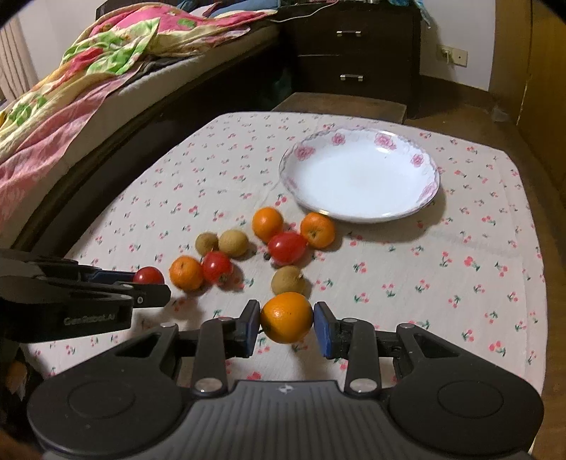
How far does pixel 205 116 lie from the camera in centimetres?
59.5

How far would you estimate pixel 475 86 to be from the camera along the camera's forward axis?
3.078 ft

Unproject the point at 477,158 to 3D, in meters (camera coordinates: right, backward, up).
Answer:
(0.295, -0.307, 0.134)

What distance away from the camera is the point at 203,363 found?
0.07 metres

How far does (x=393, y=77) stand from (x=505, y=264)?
0.95 m

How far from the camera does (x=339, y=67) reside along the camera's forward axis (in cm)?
87.4

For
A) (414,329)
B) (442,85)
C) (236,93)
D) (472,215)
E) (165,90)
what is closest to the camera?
(414,329)

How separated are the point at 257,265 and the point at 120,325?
0.495 feet

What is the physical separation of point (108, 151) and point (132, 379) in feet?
1.55

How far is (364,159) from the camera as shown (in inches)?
12.83

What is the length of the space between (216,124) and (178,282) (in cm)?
38.9

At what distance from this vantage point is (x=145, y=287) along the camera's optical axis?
172 mm

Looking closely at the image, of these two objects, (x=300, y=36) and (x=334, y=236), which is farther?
(x=300, y=36)

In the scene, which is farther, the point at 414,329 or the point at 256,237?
the point at 256,237

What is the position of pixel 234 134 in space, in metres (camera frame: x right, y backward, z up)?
(-0.090, -0.442, 0.201)

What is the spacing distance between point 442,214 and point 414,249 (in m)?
0.07

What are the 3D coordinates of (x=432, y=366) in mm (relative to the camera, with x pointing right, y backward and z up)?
(41, -59, -33)

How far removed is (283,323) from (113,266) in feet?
0.85

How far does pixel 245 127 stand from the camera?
45.7 centimetres

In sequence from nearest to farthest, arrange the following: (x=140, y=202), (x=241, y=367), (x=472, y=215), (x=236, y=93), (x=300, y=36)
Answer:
1. (x=241, y=367)
2. (x=472, y=215)
3. (x=140, y=202)
4. (x=236, y=93)
5. (x=300, y=36)

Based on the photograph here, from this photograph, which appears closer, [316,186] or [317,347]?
[317,347]

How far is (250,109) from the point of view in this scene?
2.609 ft

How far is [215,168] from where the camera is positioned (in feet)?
1.22
